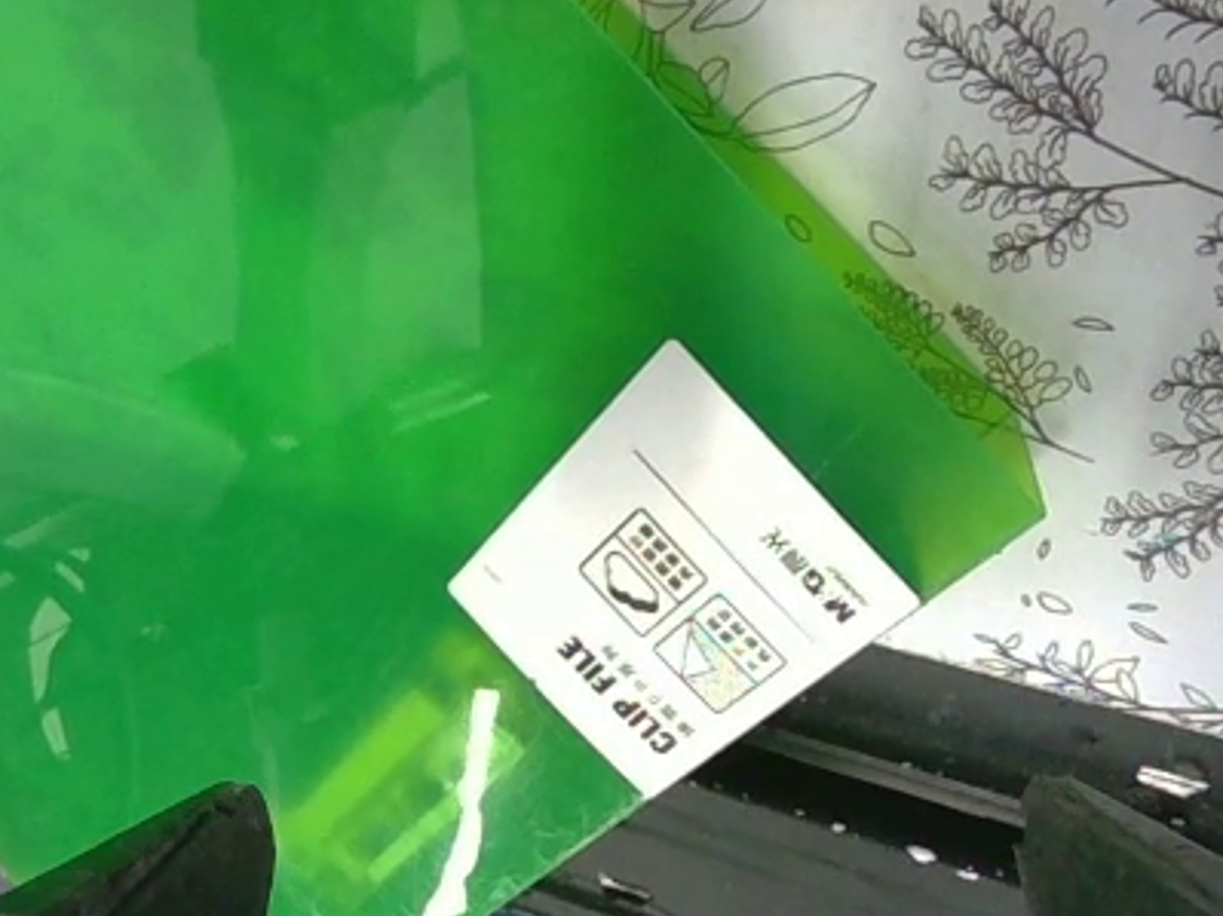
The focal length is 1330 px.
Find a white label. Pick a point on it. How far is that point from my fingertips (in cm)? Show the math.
Where the fingertips would meet: at (642, 809), depth ~ 14.9 cm
White label: at (669, 586), depth ~ 21.1 cm
Ahead = object depth - fingertip depth = 21.1 - 14.9 = 6.2 cm
Right of the fingertips ~ 0.4 cm
Down from the fingertips ~ -2.8 cm
Straight-line distance = sqrt(ahead**2 + right**2 + down**2) = sqrt(6.2**2 + 0.4**2 + (-2.8)**2) = 6.8 cm
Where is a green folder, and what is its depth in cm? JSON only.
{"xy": [182, 219], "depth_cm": 23.1}
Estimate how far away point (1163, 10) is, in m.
0.151
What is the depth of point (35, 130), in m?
0.234
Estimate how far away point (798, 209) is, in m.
0.183
